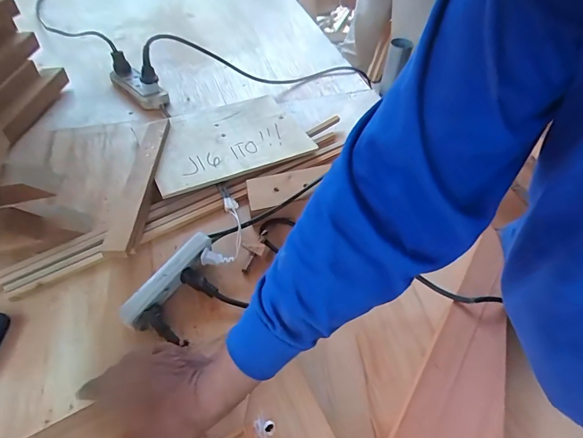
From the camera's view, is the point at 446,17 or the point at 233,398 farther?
the point at 233,398

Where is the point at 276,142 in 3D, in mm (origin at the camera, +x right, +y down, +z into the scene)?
(-28, -139, 667)

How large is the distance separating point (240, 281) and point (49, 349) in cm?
23.8

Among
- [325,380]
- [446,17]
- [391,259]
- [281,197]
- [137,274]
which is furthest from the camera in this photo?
[281,197]

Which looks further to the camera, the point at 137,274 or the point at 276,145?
the point at 276,145

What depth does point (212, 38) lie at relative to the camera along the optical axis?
102.3 centimetres

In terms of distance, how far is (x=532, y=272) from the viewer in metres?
0.291

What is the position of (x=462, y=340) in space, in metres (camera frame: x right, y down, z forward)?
(0.208, 0.148, 0.442)

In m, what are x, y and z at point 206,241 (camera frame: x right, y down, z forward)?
(-0.115, 0.030, 0.498)

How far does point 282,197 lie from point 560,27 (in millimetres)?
418

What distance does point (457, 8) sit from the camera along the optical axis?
0.657 ft

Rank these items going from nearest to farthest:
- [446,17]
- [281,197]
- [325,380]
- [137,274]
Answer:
[446,17], [325,380], [137,274], [281,197]

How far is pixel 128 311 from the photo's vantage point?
17.01 inches

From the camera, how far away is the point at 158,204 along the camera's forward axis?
56.7cm

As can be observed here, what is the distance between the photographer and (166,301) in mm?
471

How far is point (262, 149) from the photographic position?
64.7 centimetres

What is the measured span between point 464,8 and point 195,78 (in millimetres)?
722

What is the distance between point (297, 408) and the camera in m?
0.383

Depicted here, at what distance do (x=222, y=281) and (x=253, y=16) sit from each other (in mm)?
957

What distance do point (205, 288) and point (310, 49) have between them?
725 mm

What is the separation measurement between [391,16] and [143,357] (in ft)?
5.014

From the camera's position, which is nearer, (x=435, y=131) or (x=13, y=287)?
(x=435, y=131)

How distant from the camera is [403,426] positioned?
0.376 metres
